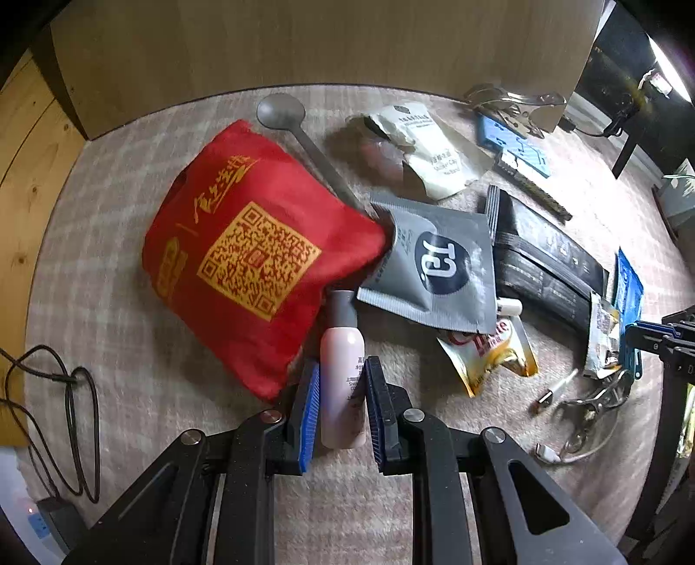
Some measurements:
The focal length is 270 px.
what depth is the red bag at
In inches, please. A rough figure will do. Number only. 4
